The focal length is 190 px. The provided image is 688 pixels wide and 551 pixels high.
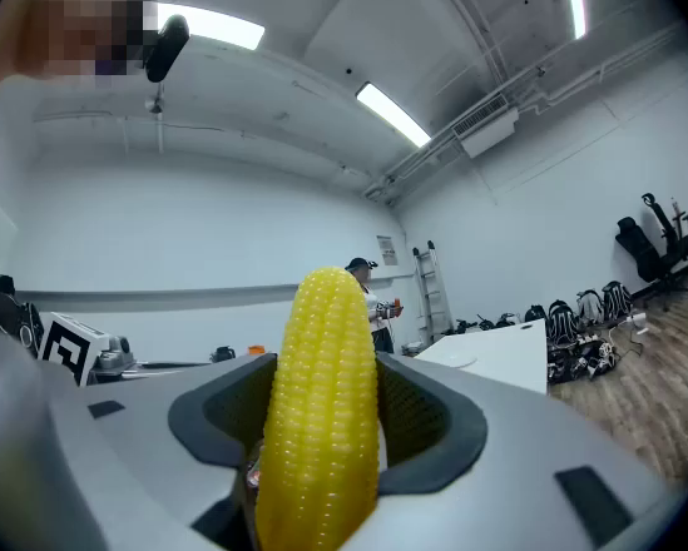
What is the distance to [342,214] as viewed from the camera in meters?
2.777

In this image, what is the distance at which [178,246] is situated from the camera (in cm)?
132.1

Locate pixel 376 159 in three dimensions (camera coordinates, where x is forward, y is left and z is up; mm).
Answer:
(2752, -562, 1872)

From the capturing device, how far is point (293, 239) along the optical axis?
6.946ft

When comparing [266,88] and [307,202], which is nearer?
[266,88]

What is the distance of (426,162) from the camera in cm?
274.4

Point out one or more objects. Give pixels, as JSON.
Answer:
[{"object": "corn cob", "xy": [322, 406]}]

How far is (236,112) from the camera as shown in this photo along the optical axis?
4.669 ft

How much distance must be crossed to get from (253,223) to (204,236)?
0.533 m

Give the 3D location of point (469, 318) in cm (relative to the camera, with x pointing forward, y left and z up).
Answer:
(283.3, -205.2, -72.8)

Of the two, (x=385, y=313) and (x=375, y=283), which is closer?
(x=385, y=313)

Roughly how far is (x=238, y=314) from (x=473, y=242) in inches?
133.22

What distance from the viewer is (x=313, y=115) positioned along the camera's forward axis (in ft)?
5.856

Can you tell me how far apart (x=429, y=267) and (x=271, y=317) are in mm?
2788

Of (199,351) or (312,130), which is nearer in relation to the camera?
(199,351)

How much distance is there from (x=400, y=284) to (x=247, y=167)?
9.677ft

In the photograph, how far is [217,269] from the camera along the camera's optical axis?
150.9cm

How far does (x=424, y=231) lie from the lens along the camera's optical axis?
3362 millimetres
